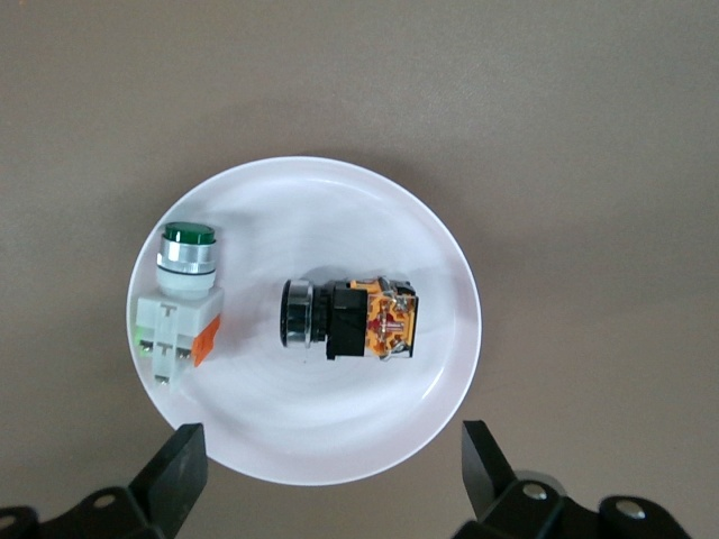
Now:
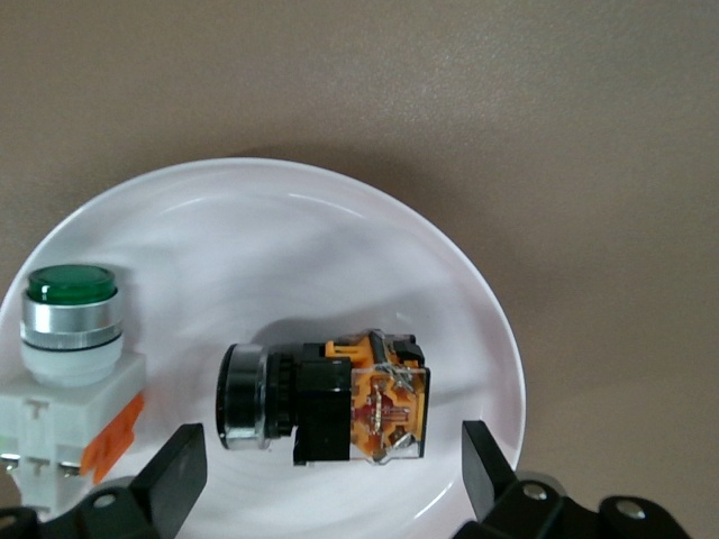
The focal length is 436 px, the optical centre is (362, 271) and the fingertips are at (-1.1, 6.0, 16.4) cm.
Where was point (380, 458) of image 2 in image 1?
[384, 357]
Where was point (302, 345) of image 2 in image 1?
[334, 282]
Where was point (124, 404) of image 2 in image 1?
[212, 319]
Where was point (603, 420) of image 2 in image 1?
[538, 352]
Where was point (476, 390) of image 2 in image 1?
[449, 322]
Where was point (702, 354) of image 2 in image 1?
[612, 307]
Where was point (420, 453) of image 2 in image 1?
[410, 354]
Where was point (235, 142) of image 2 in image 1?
[296, 146]
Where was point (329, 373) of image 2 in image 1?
[353, 296]
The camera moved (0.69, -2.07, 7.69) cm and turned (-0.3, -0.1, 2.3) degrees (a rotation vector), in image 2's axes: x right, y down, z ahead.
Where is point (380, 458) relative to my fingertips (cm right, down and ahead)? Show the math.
Same point in image 1: (384, 357)
Lens distortion: small
With the camera's turn undone = (384, 357) rotated by (0.3, 0.1, -2.3) degrees = (388, 354)
Parallax in y = 354 − 458 = -104 px
Pixels from centre = 354 − 271 = 83 px
Depth = (focal length × move down − pixels from centre × move ahead) / parallax = (436 × (-2.07) − 83 × 7.69) / (-104) = (-902.52 − 638.27) / (-104) = -1540.79 / (-104) = 14.8 cm
Right of the camera = (x − centre x) × depth / focal length = (380 − 362) × 14.8 / 436 = 0.6 cm
Down from the camera = (y − centre y) × depth / focal length = (458 − 271) × 14.8 / 436 = 6.3 cm
From the fingertips = (right, down, depth) − fingertips = (0.6, 6.3, 14.8) − (-1.1, 6.0, 16.4) = (1.7, 0.3, -1.6) cm
If I closed now, would that point be between the fingertips? yes
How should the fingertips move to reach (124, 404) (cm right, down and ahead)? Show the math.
Same point in image 1: (212, 319)
Lens distortion: small
With the camera's turn undone = (212, 319) rotated by (0.3, 0.1, -2.3) degrees = (215, 323)
Parallax in x = 215 − 124 = 91 px
Pixels from centre = 215 − 362 = -147 px
Depth = (focal length × move right − pixels from centre × move ahead) / parallax = (436 × 0.69 − (-147) × 7.69) / 91 = (300.84 − (-1130.43)) / 91 = 1431.27 / 91 = 15.7 cm
Right of the camera ≈ -8.7 cm
Down from the camera ≈ 4.9 cm
From the fingertips = (right, down, depth) − fingertips = (-8.7, 4.9, 15.7) − (-1.1, 6.0, 16.4) = (-7.6, -1.1, -0.7) cm
If I closed now, would that point be between the fingertips? no
